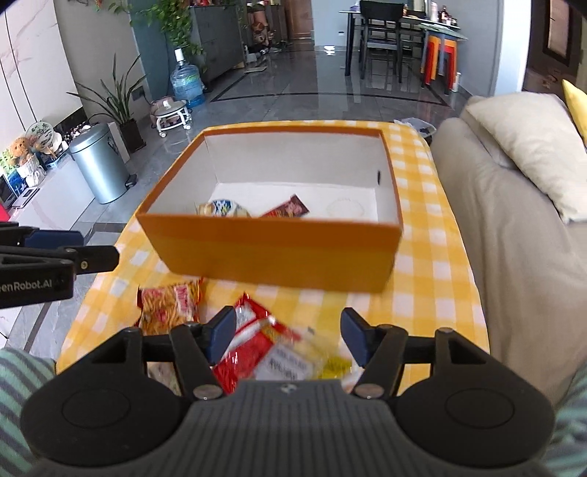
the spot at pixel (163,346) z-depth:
8 cm.
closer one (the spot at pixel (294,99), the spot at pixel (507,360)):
The spot at pixel (507,360).
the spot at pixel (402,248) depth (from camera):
36 cm.
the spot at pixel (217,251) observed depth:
30 cm.
